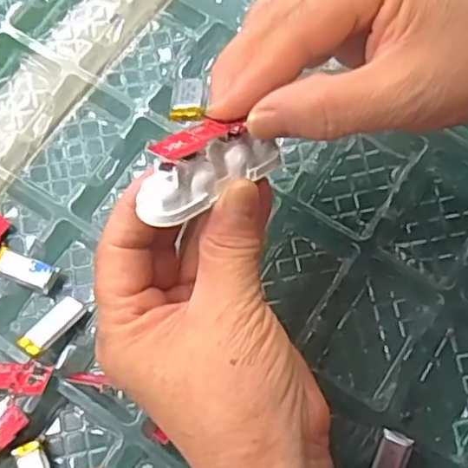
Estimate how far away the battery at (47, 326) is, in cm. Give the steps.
Edges: (25, 351), (79, 302)
Real size ≈ 3.5 cm
Size in the image = √((79 − 25)² + (351 − 302)²) = 73 px
Focal length ≈ 660 px
Depth = focal length × real size / size in the image = 660 × 3.5 / 73 = 31.6 cm
